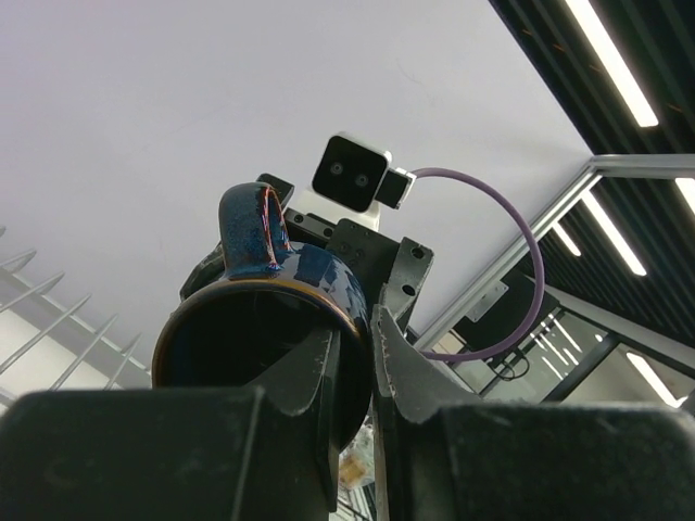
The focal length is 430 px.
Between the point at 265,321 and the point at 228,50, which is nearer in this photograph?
the point at 265,321

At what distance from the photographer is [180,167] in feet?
2.323

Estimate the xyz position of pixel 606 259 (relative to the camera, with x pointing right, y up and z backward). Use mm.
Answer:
(2387, 11, -3963)

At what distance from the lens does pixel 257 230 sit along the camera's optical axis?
12.2 centimetres

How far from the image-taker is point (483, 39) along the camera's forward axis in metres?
0.765

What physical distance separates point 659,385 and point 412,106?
178.02 inches

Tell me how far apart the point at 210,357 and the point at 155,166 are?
2.120ft

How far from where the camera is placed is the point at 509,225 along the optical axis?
87.0cm

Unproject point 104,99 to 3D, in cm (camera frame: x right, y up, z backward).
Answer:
(-39.1, 25.5, -66.1)

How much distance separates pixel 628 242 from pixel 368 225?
387.6 centimetres

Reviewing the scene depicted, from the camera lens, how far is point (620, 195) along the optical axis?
308.9cm

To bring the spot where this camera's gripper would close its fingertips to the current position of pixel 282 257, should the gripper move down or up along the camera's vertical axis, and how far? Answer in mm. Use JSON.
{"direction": "up", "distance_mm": 20}

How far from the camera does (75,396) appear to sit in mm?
34

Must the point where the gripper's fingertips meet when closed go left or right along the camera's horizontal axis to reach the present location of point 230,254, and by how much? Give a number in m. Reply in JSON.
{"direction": "left", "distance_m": 0.036}

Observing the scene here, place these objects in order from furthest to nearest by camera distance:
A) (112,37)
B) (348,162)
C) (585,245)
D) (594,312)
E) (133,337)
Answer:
(594,312), (585,245), (133,337), (112,37), (348,162)

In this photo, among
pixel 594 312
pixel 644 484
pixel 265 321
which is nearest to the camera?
pixel 644 484

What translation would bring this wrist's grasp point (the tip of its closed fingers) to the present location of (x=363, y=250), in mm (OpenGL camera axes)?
(5, 26, -108)

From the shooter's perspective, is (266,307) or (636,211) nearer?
(266,307)

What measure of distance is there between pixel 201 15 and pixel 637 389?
489.0 centimetres

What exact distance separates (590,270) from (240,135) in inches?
178.78

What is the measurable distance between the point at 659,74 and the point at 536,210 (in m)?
1.703

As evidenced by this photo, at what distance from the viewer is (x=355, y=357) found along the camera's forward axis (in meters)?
0.123

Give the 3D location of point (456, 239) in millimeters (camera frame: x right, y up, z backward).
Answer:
(208, 44, -854)

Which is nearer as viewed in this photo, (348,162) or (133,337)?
(348,162)

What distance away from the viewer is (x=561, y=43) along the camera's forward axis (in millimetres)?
2253

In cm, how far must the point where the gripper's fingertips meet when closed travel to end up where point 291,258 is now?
3.2

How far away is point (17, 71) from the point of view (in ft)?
2.066
